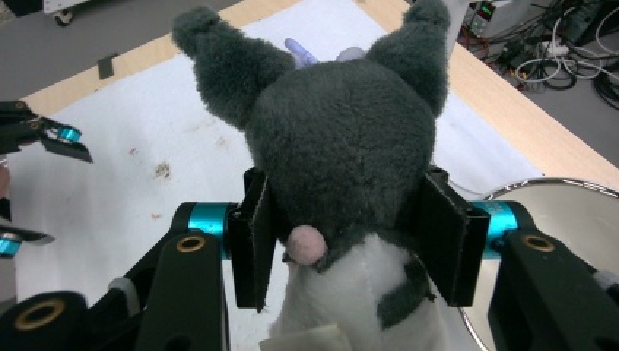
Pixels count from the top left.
Q: From the camera's viewpoint, is the dark grey plush toy seen at (336,125) closer in than the spot at pixel (132,27)? (Y/N)
A: Y.
Q: Depth-wise, the spot at pixel (250,319) or the spot at pixel (137,281): which comes first?
A: The spot at pixel (137,281).
Q: Is the spot at pixel (64,66) less than 60 centimetres from the camera? (Y/N)
A: N.
Q: I wonder if the spot at pixel (505,78) is further away from the camera than the spot at pixel (295,218). (Y/N)
A: Y.
Q: The dark grey plush toy seen at (336,125) is how far from the spot at pixel (64,66)? Answer in cm.
A: 179.5 centimetres.
